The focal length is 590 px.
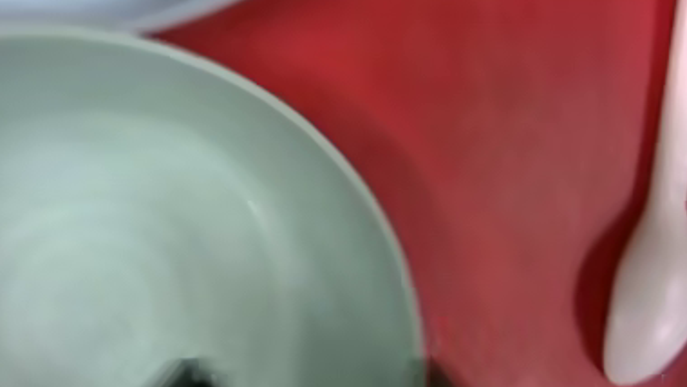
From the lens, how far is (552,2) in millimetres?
159

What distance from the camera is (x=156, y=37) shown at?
13.0 cm

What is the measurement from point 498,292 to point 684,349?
0.234ft

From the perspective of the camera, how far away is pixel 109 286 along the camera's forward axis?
0.131m

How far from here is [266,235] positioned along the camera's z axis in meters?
0.132

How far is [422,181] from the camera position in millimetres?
157

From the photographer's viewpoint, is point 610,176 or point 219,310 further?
point 610,176

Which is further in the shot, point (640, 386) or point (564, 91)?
point (640, 386)

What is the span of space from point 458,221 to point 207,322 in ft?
0.235

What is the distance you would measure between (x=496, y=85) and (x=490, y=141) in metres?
0.015

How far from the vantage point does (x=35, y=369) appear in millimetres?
130

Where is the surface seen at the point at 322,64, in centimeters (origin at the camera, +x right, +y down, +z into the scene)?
(-0.5, -3.2, 14.4)

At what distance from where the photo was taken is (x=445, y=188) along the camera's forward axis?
0.159 metres

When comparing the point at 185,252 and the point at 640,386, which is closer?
the point at 185,252

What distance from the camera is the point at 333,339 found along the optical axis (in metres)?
0.129

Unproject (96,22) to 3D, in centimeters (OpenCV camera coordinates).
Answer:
(-5.5, -3.8, 12.6)

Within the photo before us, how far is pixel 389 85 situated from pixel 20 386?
0.113m

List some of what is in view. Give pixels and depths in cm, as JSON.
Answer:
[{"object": "red tray", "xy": [514, 125], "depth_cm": 16.2}, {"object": "small pale bowl", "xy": [62, 304], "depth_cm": 12.8}]
